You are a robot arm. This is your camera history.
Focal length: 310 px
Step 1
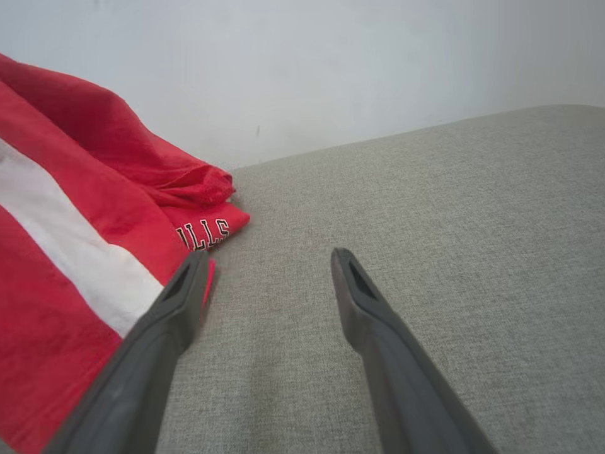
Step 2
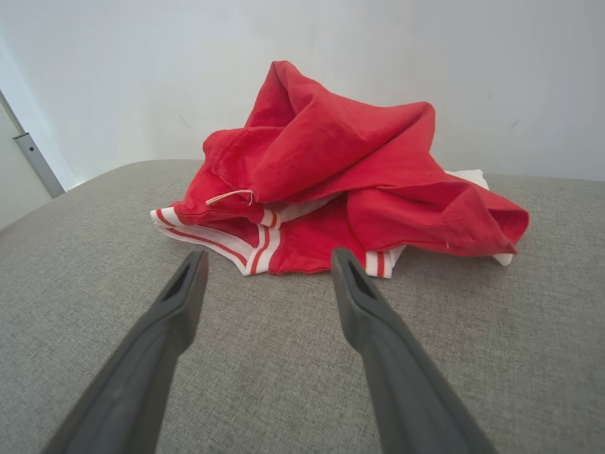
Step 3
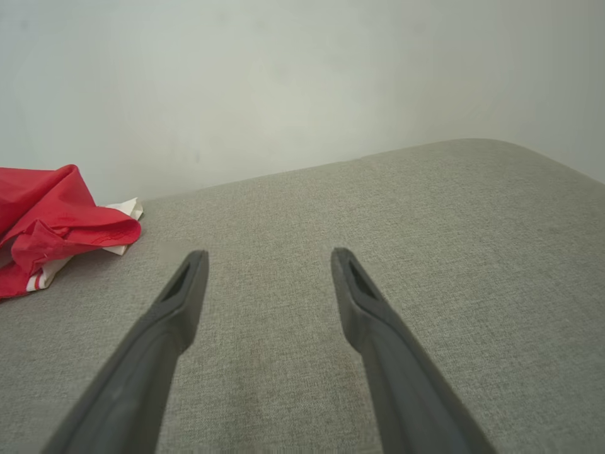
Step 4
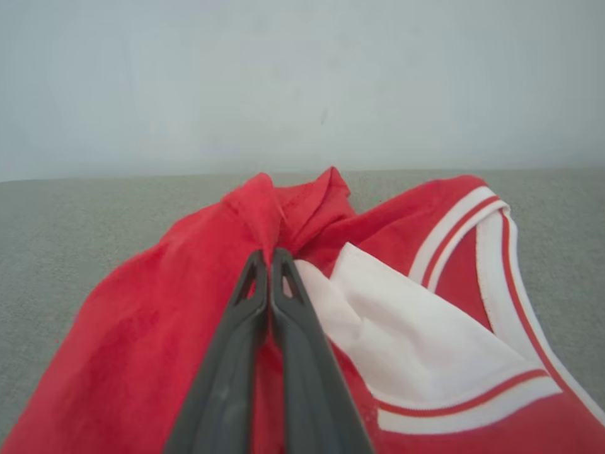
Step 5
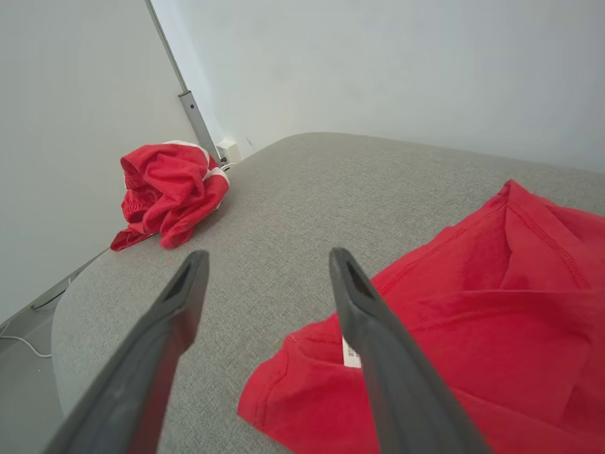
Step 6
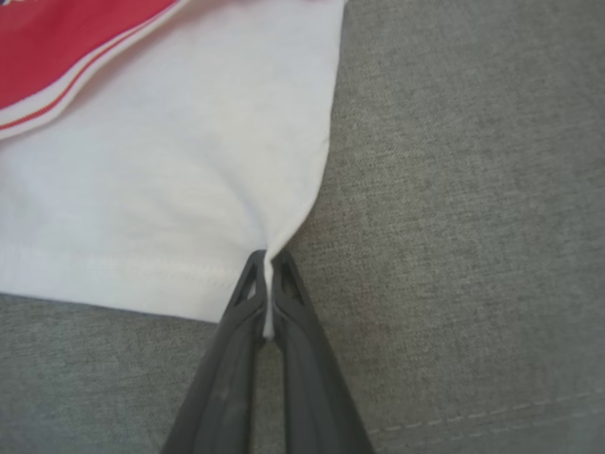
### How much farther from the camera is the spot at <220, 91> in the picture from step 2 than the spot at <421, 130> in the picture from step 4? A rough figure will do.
13 cm.

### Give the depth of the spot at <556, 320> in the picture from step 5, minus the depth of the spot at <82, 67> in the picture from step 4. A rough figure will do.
-26 cm.

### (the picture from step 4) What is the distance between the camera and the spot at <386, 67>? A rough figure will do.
37 cm.

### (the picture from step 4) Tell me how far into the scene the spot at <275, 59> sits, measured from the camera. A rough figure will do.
38 cm.

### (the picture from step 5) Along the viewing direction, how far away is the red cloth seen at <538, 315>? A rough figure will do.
15 cm.

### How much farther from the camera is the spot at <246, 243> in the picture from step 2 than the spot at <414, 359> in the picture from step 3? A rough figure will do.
15 cm.

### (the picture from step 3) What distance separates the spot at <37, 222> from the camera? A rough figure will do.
21 cm.

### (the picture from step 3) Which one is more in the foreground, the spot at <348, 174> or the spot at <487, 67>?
The spot at <348, 174>.

